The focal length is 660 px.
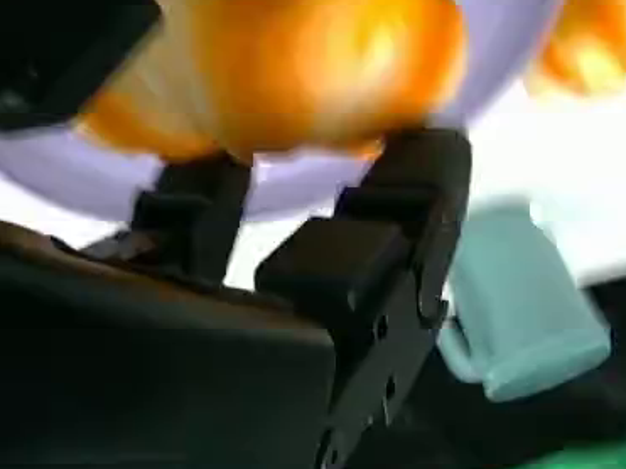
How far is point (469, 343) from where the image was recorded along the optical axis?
14.96 inches

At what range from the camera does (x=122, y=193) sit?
9.82 inches

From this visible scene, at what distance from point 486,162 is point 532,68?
0.087m

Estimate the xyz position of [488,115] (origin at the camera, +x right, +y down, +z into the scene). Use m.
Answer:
(0.083, -0.057, 0.307)

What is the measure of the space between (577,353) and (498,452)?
1.727 feet

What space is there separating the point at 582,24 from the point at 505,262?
170 millimetres

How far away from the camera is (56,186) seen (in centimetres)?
22.8

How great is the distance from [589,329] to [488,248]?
71mm

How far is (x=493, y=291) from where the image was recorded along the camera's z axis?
1.228 ft

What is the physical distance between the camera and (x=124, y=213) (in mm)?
250

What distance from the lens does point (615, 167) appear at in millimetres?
398

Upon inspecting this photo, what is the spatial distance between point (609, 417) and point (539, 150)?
680mm

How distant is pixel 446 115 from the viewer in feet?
0.859

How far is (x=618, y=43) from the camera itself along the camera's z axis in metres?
0.236

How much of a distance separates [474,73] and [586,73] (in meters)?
0.046

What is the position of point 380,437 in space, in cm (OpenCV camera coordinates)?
(8.1, 24.0, 80.4)

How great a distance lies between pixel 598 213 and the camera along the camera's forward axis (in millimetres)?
451

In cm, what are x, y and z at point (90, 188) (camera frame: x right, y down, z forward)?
(-7.9, -1.7, 23.9)
